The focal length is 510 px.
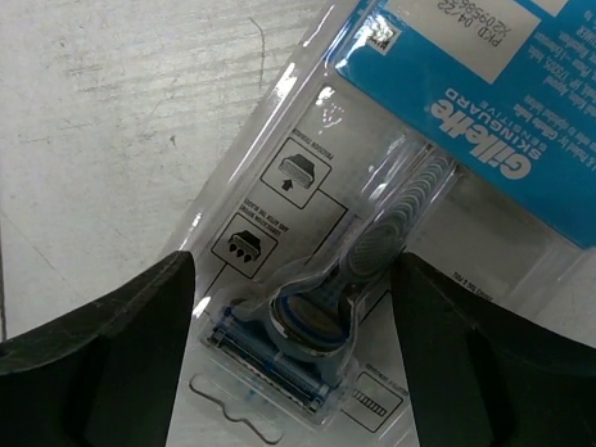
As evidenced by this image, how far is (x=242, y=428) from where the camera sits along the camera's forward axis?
172mm

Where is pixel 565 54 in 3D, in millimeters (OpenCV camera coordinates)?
(57, -36, 105)

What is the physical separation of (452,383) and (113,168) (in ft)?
0.381

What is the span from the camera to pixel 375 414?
0.541 feet

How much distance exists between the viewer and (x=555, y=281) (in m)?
0.148

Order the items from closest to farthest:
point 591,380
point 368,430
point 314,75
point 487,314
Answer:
1. point 591,380
2. point 487,314
3. point 314,75
4. point 368,430

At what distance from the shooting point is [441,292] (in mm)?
107

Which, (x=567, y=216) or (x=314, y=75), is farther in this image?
(x=314, y=75)

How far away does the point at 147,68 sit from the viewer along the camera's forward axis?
14.8cm

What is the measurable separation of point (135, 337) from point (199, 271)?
0.196 ft

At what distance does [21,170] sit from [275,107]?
86 mm

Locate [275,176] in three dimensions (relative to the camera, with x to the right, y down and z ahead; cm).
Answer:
(-0.7, -1.4, 15.1)

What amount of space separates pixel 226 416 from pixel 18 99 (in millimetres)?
123

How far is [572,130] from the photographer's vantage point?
10.8cm

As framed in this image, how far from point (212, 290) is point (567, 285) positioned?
0.106 meters

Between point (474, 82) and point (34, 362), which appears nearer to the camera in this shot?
point (34, 362)

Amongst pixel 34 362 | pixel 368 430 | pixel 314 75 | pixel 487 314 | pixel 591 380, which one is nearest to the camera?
pixel 591 380

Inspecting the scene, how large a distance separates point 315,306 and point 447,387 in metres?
0.054

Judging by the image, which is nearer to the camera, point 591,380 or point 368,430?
point 591,380

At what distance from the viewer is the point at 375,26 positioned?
0.108m

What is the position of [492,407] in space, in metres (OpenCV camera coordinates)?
(0.028, 0.027, 0.075)

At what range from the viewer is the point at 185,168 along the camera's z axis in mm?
154

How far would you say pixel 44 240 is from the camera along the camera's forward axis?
166mm
